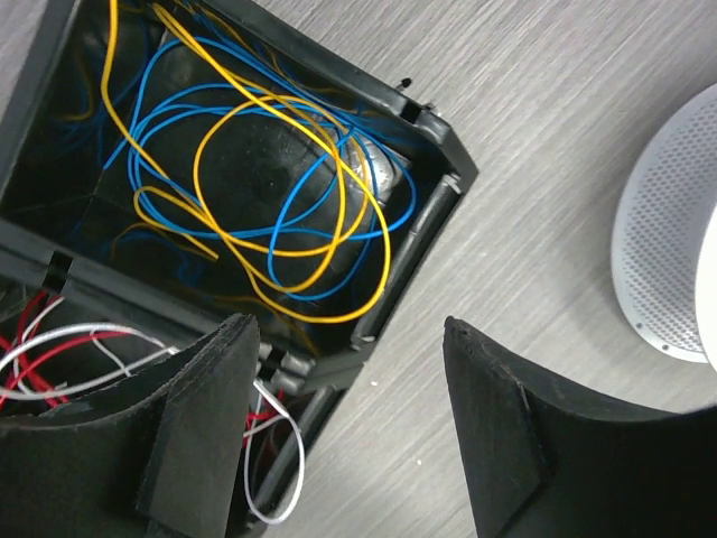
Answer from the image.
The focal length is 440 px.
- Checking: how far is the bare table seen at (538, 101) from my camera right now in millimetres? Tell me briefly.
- From the viewpoint of this photo, the bare table seen at (538, 101) is 251 mm away.
